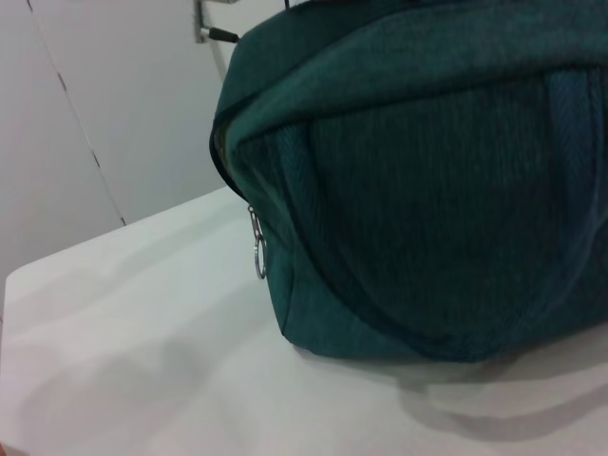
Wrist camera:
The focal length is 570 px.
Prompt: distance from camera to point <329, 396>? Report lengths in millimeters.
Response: The camera is 338 mm from point <329, 396>.

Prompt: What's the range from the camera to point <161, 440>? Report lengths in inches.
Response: About 13 in from the camera.

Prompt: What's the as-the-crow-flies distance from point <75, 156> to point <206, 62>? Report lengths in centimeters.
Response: About 33 cm apart.

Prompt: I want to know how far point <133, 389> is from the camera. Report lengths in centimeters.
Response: Looks like 39 cm.

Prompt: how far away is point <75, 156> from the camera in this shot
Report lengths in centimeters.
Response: It's 117 cm away.

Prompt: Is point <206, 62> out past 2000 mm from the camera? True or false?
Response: False

